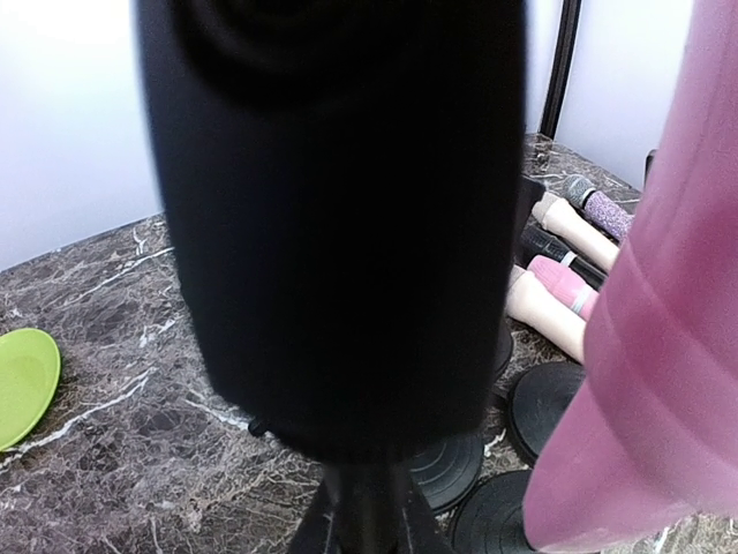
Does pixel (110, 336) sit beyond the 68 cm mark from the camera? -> No.
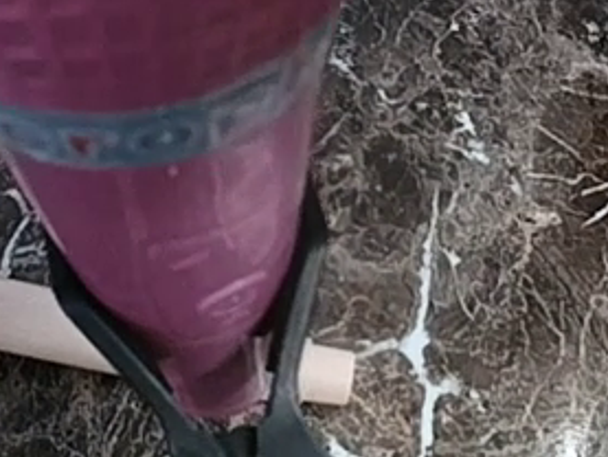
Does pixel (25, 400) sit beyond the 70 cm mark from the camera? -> No.
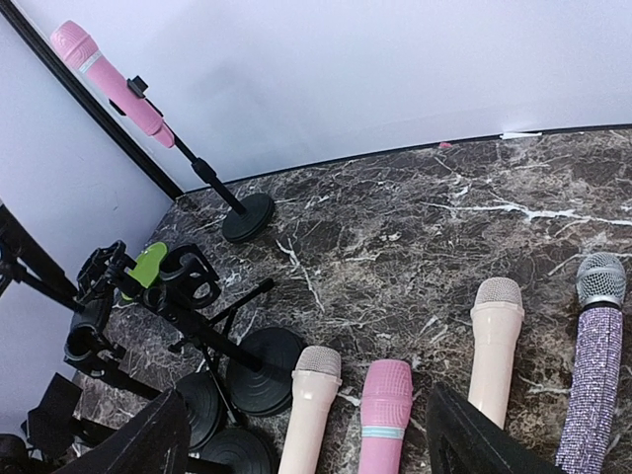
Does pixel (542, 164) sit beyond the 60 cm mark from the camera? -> No.
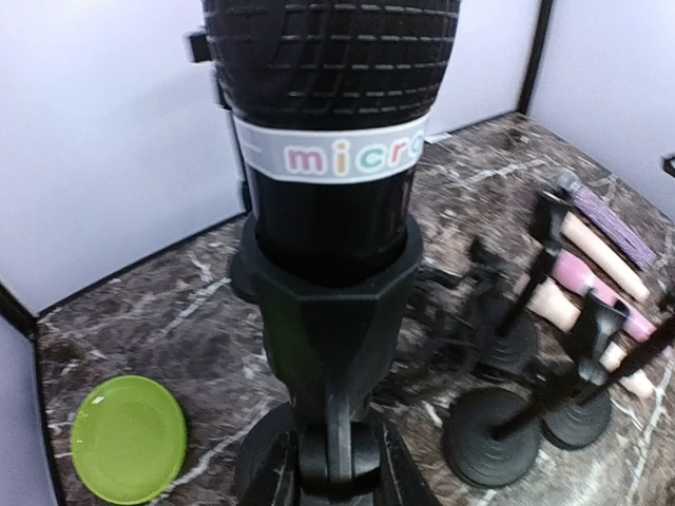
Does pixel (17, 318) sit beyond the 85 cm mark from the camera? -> No.
